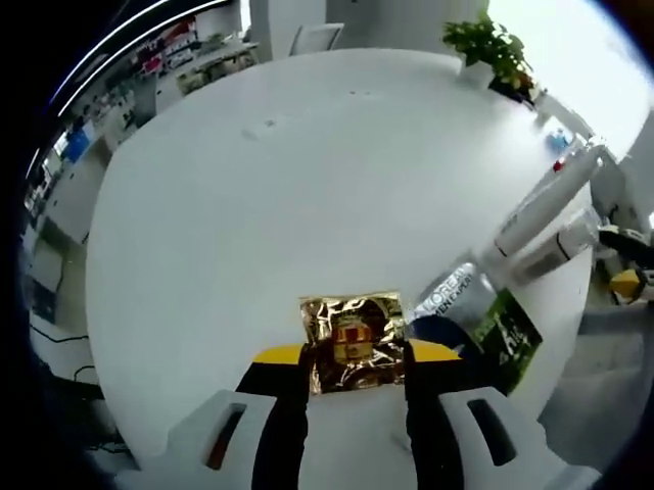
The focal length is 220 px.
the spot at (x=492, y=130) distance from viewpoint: 14.4 inches
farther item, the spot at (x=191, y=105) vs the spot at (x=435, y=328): The spot at (x=191, y=105)
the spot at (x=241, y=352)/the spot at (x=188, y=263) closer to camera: The spot at (x=241, y=352)
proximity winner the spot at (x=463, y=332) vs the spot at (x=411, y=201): The spot at (x=463, y=332)
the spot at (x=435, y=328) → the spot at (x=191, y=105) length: 30.6 inches
